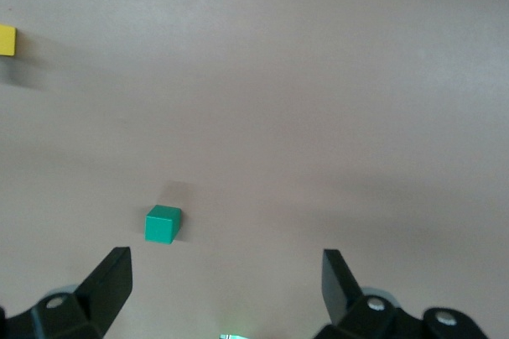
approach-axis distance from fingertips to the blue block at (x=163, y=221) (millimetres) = 393
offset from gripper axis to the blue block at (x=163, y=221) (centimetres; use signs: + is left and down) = 14.1, 13.0
